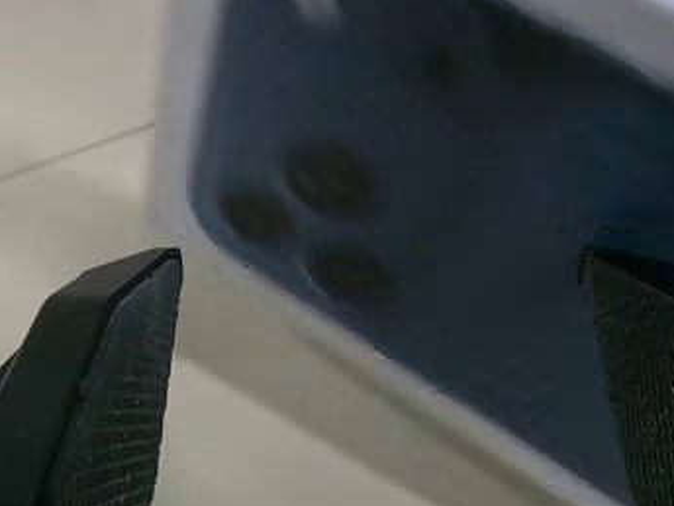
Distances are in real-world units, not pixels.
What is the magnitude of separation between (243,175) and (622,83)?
61 mm

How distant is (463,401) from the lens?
131mm

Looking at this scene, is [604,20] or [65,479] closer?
[65,479]

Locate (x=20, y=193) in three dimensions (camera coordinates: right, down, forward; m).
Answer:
(-0.109, -0.021, 0.262)

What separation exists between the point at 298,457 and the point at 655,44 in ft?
0.454

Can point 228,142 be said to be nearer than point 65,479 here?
No

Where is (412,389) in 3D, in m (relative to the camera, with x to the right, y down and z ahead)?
(0.013, 0.024, 0.137)

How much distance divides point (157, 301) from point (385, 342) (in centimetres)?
4.9

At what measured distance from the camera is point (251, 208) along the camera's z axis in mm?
129

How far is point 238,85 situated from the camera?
0.116m

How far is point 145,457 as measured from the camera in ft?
0.278

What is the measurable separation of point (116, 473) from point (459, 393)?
0.225 feet

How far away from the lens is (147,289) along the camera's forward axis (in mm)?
90

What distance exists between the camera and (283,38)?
10.8cm

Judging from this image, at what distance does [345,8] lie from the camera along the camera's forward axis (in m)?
0.102

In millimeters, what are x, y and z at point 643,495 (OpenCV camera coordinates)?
(34, 26, 87)

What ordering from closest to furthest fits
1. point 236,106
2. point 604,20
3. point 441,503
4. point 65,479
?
1. point 65,479
2. point 604,20
3. point 236,106
4. point 441,503

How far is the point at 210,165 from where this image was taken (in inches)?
5.05

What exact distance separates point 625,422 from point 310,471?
0.370 ft

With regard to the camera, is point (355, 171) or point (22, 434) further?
point (355, 171)

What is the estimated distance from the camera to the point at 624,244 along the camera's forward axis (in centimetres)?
10.2

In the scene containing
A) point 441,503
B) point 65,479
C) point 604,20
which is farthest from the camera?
point 441,503

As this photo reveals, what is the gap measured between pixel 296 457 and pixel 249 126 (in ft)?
0.336
